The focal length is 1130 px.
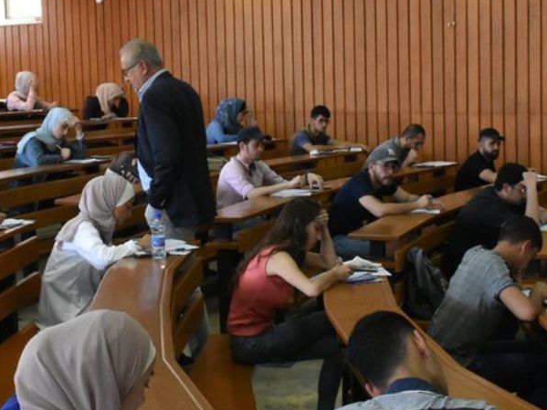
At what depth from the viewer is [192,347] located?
5.55 metres

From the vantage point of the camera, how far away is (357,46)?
1208 cm

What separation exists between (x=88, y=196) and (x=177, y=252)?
58 centimetres

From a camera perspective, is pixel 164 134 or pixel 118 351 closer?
pixel 118 351

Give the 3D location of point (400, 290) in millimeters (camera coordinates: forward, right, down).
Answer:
(6300, 712, 482)

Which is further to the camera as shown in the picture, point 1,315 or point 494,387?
point 1,315

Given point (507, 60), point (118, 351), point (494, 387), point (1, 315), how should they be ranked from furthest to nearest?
point (507, 60), point (1, 315), point (494, 387), point (118, 351)

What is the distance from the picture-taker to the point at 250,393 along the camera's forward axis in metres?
4.56

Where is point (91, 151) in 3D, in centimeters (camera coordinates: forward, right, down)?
(1144, -183, -54)

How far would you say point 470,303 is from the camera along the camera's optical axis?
15.7 feet

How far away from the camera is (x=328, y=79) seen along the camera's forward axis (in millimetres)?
12414

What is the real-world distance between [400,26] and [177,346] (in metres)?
7.72

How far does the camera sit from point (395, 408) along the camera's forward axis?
97.5 inches

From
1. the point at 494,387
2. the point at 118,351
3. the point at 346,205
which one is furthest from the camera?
the point at 346,205

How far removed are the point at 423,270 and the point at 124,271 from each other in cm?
196

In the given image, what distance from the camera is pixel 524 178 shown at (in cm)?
763

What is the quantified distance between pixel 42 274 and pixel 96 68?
935 centimetres

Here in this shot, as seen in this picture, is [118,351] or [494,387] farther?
[494,387]

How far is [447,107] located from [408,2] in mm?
1148

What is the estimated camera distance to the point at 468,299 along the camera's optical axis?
4.78 metres

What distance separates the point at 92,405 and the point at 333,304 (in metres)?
2.56

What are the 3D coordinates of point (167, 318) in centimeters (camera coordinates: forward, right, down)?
(411, -39, 41)

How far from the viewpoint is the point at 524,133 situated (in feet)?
36.1
